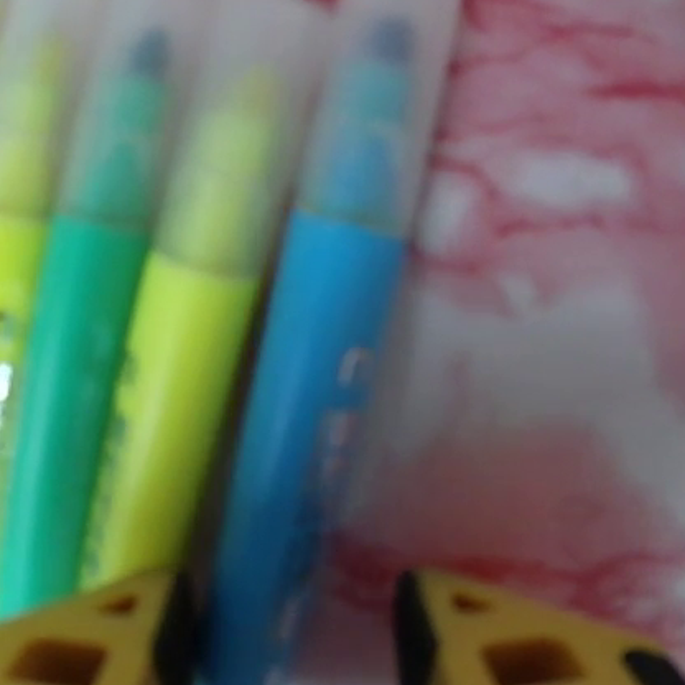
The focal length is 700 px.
tool tip to the blue pen near <343, 254>: 5 centimetres
claw tip to the green pen near <140, 69> distance: 8 centimetres
the yellow pen near <232, 167> lateral displacement relative to the gripper: left: 1 centimetre
forward gap from the gripper tips along the tool axis to the yellow pen near <232, 167>: 3 centimetres
